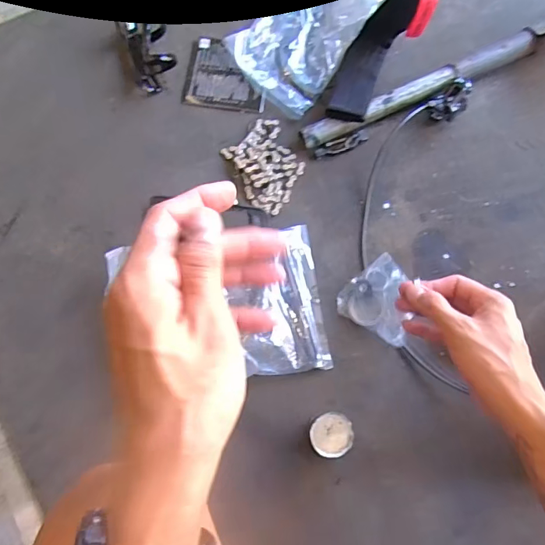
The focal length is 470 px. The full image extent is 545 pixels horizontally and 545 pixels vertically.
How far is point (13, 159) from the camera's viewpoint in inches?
27.65

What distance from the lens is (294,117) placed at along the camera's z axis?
727 mm

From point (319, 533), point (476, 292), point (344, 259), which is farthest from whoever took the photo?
point (344, 259)

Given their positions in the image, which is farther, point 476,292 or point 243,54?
point 243,54

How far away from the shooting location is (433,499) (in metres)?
0.61

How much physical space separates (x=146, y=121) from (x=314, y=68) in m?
0.28

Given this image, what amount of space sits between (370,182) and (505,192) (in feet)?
0.69

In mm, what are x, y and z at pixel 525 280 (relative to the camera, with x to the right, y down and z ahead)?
(371, 12, 682)

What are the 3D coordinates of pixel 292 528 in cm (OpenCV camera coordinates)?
(2.6, 33.3, 60.3)

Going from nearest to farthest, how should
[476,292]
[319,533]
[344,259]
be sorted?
[476,292] < [319,533] < [344,259]

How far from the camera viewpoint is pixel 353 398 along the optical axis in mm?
645

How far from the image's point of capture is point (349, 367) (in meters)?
0.65

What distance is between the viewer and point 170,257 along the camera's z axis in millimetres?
233

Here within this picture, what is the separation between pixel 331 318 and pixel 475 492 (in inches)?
11.49

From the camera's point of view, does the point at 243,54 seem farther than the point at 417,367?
Yes

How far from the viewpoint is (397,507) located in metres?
0.61

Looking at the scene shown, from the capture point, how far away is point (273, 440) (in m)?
0.63

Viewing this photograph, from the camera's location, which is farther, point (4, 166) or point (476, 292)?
point (4, 166)

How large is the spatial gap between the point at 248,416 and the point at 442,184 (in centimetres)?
45.5

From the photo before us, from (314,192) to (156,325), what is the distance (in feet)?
1.75

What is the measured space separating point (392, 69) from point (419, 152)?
150 millimetres

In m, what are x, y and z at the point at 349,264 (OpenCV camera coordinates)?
(0.114, -0.013, 0.690)

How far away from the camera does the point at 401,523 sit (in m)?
0.60
